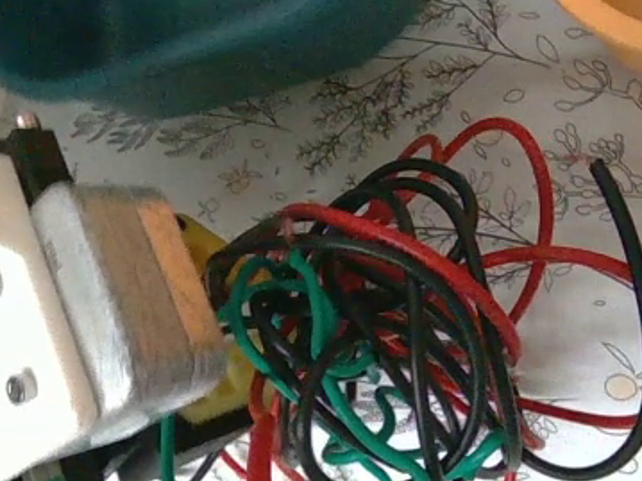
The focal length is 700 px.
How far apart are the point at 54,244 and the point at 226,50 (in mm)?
109

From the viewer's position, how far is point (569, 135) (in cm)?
22.8

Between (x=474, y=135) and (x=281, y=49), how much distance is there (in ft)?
0.238

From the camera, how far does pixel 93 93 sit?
22.6 cm

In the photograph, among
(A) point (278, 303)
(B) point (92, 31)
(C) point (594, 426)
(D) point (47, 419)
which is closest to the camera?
(D) point (47, 419)

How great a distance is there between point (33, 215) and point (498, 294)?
0.527 ft

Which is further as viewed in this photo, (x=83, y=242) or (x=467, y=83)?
(x=467, y=83)

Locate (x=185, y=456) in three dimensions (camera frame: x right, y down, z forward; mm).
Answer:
(-35, 56, 175)

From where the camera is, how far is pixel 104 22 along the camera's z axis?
0.978 ft

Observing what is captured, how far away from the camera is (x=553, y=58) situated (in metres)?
0.232

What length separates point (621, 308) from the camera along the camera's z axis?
8.52 inches

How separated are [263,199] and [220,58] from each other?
7.4cm

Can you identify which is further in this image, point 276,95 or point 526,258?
point 276,95

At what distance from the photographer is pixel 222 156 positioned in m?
0.279

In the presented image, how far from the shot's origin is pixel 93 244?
0.355ft

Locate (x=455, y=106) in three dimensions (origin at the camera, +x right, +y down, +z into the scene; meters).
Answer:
(0.044, -0.045, 0.243)

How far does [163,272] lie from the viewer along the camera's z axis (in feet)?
0.378
